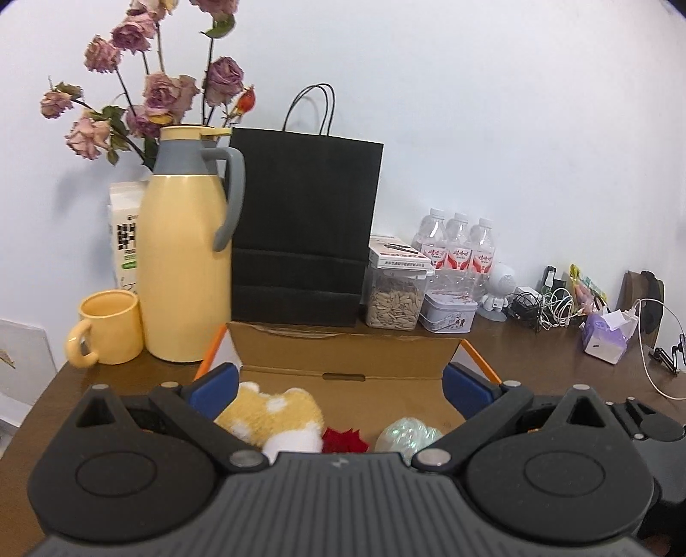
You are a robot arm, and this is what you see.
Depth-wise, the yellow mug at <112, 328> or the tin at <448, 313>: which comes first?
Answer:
The yellow mug
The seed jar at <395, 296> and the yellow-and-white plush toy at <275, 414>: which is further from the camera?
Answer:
The seed jar
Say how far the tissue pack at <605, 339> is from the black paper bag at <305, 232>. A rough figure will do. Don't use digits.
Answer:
Six hundred eighty-nine millimetres
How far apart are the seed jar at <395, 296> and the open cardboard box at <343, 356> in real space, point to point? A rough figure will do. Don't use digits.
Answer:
One hundred ninety-one millimetres
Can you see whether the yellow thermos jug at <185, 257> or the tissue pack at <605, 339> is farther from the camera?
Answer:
The tissue pack
